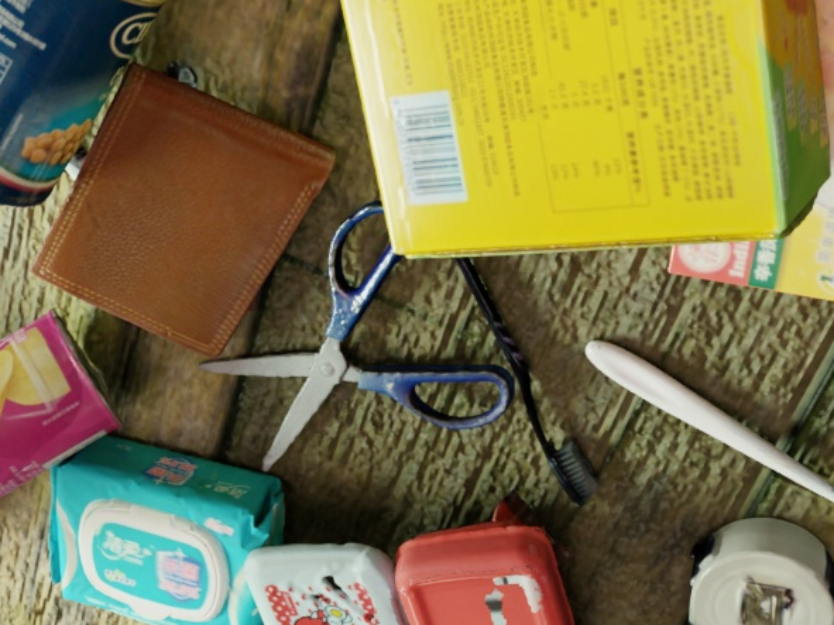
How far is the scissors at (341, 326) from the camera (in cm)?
61.5
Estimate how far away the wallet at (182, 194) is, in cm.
59.5
